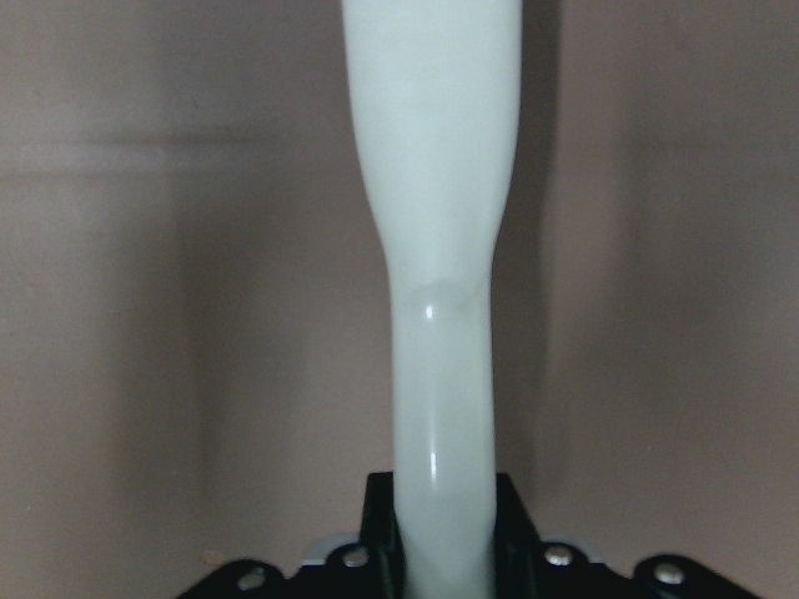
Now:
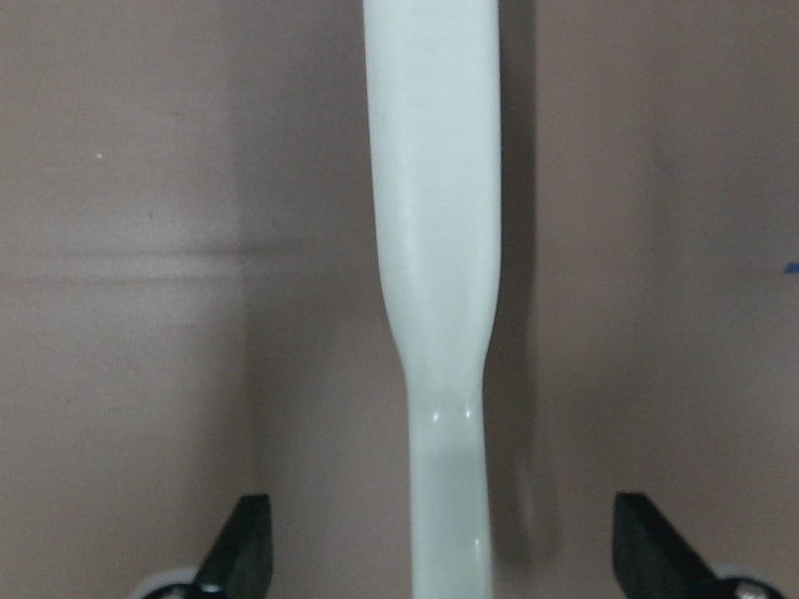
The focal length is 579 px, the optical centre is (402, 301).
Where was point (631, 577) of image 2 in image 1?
on the gripper
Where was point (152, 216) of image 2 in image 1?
[40, 94]
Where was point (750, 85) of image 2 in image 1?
out of view
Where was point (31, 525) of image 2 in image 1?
out of view
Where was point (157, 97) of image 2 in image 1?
out of view
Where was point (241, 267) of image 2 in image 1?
[156, 161]
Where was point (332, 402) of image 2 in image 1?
[273, 324]
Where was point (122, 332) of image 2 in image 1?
[14, 241]
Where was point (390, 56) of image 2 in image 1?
out of view
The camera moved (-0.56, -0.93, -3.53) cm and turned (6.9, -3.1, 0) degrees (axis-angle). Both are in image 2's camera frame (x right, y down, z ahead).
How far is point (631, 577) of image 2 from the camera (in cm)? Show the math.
Match in image 1: it moves with the camera, so can't triangulate
Estimated depth ≈ 13.8 cm
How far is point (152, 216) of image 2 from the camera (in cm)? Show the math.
Match in image 1: (40, 94)
Lens distortion: small
Corrected for the turn = (40, 94) rotated by (-6.9, 3.1, 0) degrees = (93, 175)
Disparity in x = 93 - 152 = -59 px
Pixels from centre = 93 - 402 = -309 px
Depth = (focal length × move right - pixels from centre × move ahead) / disparity = (579 × (-0.56) - (-309) × (-3.53)) / (-59) = (-324.24 - 1090.77) / (-59) = -1415.01 / (-59) = 24.0 cm
